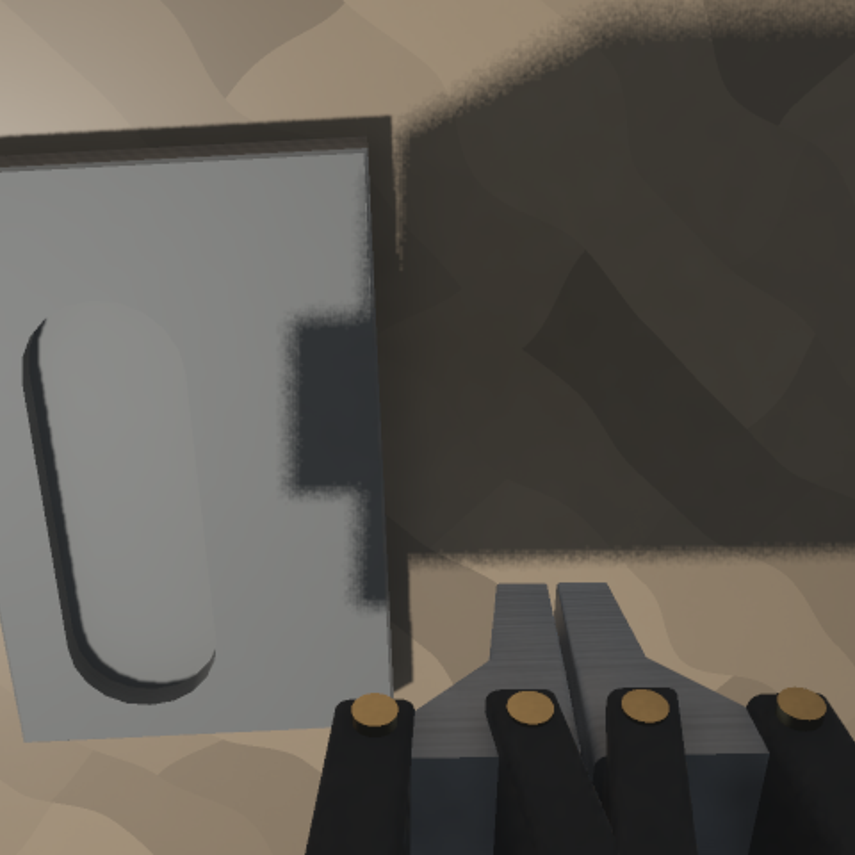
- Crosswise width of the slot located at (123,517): 2.2 cm
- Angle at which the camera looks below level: 66 degrees
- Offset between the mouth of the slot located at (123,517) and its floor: 0.4 cm
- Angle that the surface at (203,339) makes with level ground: 0 degrees
